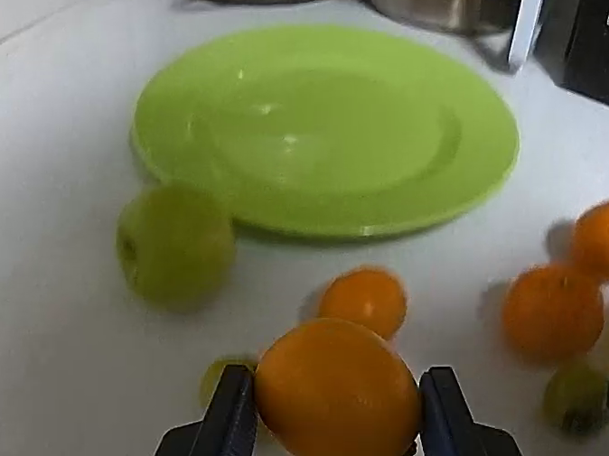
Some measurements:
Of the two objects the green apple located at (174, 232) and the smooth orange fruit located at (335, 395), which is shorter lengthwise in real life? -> the smooth orange fruit
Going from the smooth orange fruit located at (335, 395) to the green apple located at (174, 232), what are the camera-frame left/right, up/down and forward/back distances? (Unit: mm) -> left: 59 millimeters, then up: 33 millimeters, then forward: 92 millimeters
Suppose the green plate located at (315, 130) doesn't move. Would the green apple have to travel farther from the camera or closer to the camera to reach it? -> farther
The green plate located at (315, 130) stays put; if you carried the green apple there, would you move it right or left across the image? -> right
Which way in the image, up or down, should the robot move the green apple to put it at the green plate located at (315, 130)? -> up
